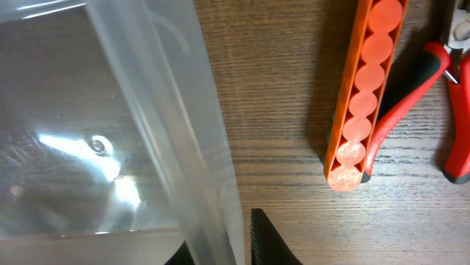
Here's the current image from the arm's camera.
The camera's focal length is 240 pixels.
<question>vertical offset of the orange-and-black pliers from the tool axis in the gripper frame (mm)? Leave out the unit. Use signs: + is down.</question>
<answer>-53</answer>
<question>depth of the orange-and-black pliers
(in mm) Leave out the unit.</question>
<answer>112</answer>
<question>Where does the orange-and-black pliers sit laterally compared with the fingertips (mm)? Leave out the unit. Positive means left.</question>
<answer>-97</answer>
